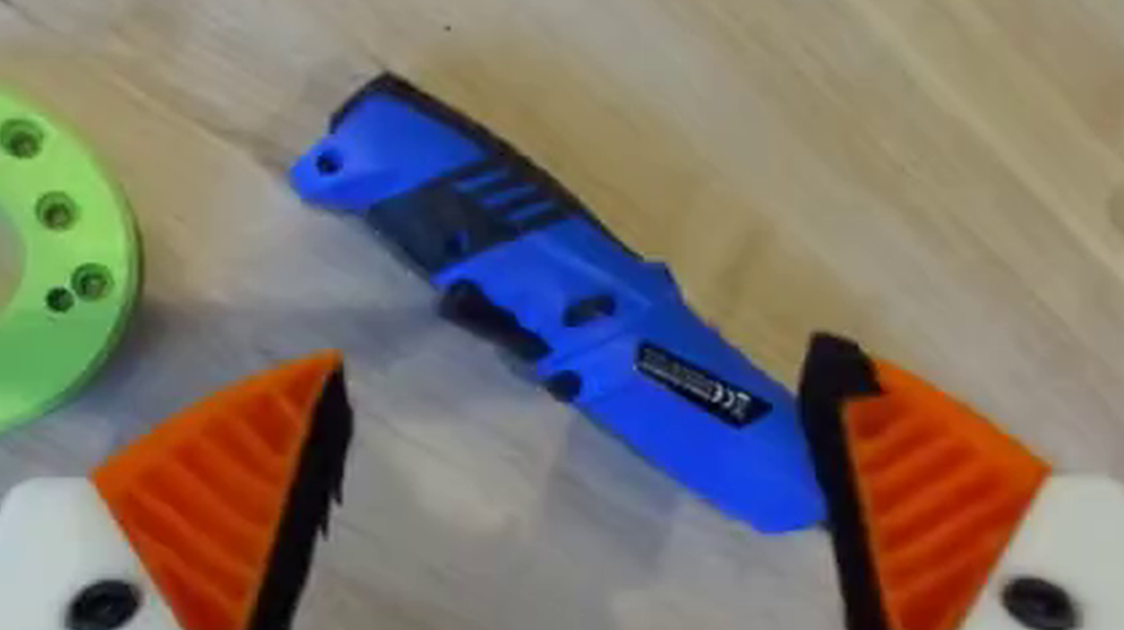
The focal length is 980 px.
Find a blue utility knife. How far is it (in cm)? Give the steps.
Location: (545, 285)
Endpoints: (533, 373), (632, 249)
Apparent size = √((632 - 533)² + (373 - 249)²) = 159 px
True size ≈ 4.8 cm
Depth = focal length × true size / apparent size = 980 × 4.8 / 159 = 29.6 cm
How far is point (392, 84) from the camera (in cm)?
27.7
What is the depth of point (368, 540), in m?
0.298
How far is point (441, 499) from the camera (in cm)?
30.8
